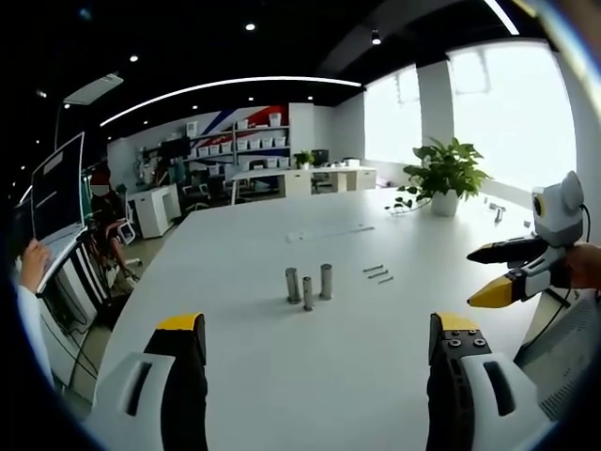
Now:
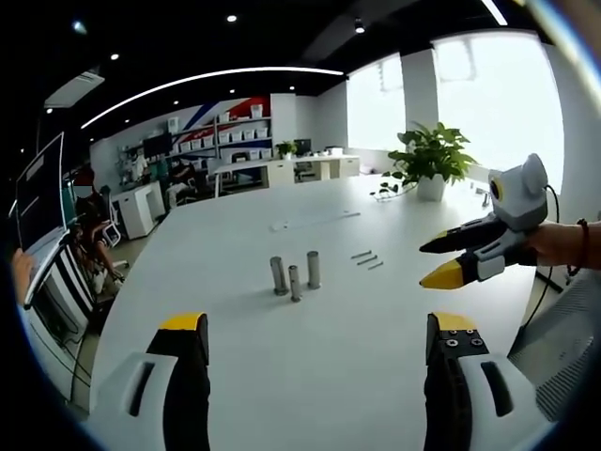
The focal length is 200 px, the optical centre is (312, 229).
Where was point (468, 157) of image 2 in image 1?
[481, 173]
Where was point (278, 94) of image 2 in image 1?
[296, 103]
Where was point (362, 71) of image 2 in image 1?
[379, 83]
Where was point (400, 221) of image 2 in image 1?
[413, 236]
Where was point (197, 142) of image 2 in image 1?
[215, 147]
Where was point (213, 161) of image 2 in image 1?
[231, 167]
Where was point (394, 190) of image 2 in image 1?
[408, 205]
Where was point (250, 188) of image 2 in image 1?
[267, 196]
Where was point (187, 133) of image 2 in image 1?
[205, 138]
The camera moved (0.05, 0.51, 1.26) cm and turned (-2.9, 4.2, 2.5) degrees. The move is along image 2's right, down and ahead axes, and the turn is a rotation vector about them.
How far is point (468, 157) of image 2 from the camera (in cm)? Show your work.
In image 1: (481, 173)
Lens distortion: too large to triangulate
Depth by eye ≈ 60.1 cm
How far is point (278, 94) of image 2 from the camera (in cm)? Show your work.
In image 1: (296, 103)
Lens distortion: too large to triangulate
Depth by eye ≈ 463.6 cm
